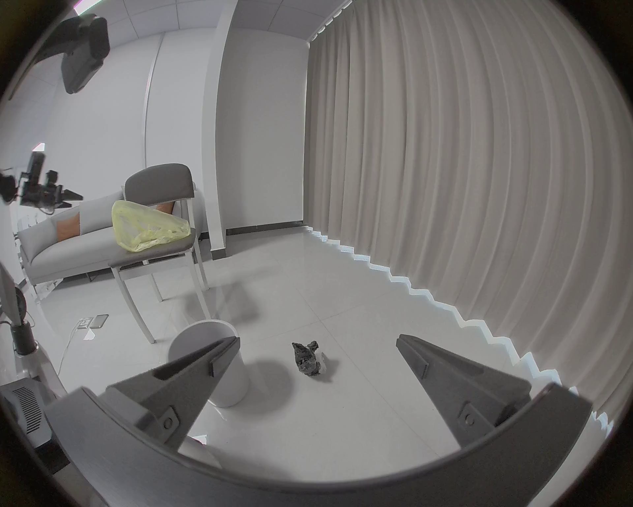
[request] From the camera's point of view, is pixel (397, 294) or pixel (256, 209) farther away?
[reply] Pixel (256, 209) is the more distant one.
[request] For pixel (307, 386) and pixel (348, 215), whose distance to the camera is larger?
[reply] Farther: pixel (348, 215)
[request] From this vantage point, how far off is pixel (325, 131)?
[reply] 1.63 m from the camera.
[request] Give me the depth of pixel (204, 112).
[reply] It's 0.96 m away.
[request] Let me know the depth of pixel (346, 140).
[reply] That's 1.39 m.
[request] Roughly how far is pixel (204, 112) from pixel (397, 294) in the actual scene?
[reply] Roughly 2.00 m.
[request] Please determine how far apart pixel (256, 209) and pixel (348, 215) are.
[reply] I'd say 1.25 m.
